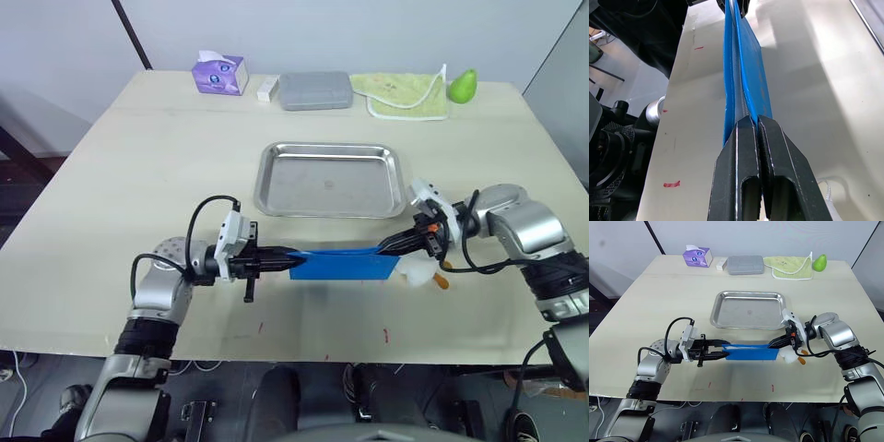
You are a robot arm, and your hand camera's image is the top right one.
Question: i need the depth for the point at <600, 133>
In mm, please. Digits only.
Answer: 303

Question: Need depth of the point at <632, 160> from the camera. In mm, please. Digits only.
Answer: 314

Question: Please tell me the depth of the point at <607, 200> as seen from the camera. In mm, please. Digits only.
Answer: 286

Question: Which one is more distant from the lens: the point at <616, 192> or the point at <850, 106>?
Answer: point at <616, 192>

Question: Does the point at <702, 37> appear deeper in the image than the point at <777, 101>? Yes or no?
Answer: Yes.

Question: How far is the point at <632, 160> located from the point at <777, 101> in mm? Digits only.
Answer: 278

